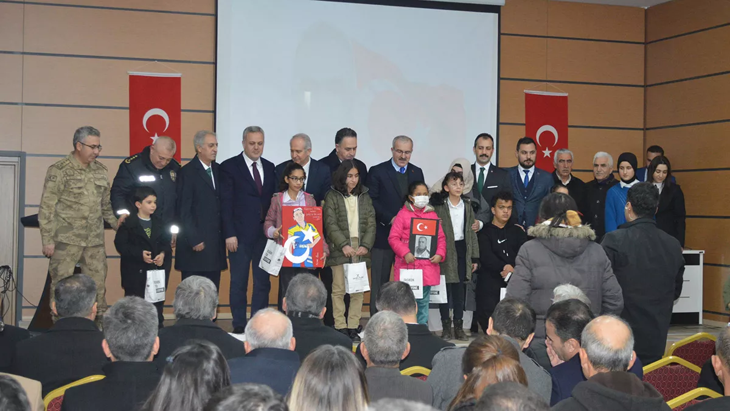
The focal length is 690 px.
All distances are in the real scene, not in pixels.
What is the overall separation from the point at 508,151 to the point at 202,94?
3355 millimetres

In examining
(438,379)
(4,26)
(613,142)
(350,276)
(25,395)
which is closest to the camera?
(25,395)

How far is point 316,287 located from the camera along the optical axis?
346 centimetres

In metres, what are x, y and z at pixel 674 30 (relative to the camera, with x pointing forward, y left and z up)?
(7.65, -3.44, 1.94)

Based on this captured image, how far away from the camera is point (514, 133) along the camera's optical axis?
767 centimetres

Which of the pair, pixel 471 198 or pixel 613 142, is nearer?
pixel 471 198

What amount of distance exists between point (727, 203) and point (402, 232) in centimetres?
375

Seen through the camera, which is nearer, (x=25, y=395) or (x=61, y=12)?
(x=25, y=395)

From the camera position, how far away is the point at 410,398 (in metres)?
2.35

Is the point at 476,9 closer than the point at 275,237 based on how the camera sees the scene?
No

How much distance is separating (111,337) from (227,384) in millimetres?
893

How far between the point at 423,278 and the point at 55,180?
114 inches

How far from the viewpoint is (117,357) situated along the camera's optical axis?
99.4 inches

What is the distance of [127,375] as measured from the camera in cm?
226

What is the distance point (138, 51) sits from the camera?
684cm

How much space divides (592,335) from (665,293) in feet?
5.50

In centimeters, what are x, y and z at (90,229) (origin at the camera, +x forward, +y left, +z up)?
(528, 211, -19)

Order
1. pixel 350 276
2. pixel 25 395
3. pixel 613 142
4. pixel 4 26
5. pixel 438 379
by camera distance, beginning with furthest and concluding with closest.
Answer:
pixel 613 142 > pixel 4 26 > pixel 350 276 > pixel 438 379 > pixel 25 395

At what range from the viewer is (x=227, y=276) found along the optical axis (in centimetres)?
701

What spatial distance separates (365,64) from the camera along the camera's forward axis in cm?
734

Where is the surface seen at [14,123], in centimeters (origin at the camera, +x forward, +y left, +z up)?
(661, 337, 78)

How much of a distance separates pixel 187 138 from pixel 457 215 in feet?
9.74

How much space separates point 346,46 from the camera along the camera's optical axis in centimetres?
728
